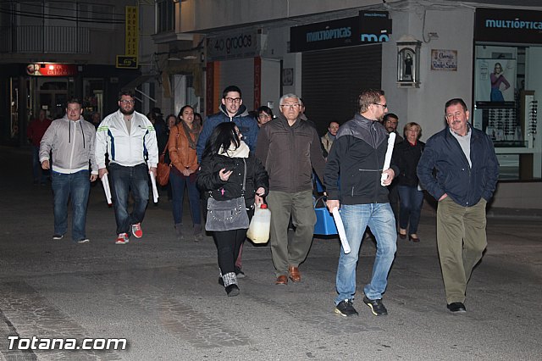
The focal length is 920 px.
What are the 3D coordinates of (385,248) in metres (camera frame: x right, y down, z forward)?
(1.02, 0.60, 8.13)

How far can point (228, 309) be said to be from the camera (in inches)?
327

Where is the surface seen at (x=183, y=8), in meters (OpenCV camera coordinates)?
(-2.71, -5.32, 28.30)

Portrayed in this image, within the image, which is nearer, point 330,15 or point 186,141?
point 186,141

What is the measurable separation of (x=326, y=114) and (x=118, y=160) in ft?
34.3

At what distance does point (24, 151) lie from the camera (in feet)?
133

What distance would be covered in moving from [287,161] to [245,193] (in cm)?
65

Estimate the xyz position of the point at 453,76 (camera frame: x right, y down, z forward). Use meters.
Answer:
(3.78, -2.15, 18.97)

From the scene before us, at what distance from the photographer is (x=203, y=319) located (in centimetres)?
792

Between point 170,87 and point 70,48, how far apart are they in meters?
11.6

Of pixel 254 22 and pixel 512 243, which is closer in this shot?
pixel 512 243

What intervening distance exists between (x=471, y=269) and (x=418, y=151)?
427 cm

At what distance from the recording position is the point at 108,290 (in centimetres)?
916

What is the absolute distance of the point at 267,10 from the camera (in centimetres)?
2311

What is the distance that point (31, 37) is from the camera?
42562mm

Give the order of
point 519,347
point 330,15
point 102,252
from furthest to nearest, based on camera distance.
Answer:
point 330,15 → point 102,252 → point 519,347

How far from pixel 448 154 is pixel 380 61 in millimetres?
11571

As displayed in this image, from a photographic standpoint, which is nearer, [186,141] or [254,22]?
[186,141]

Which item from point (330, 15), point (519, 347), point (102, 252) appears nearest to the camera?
point (519, 347)

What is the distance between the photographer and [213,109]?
28594 mm

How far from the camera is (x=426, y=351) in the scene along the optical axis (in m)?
6.96

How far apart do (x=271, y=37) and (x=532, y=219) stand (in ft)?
32.3

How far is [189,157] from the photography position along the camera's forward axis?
1269cm
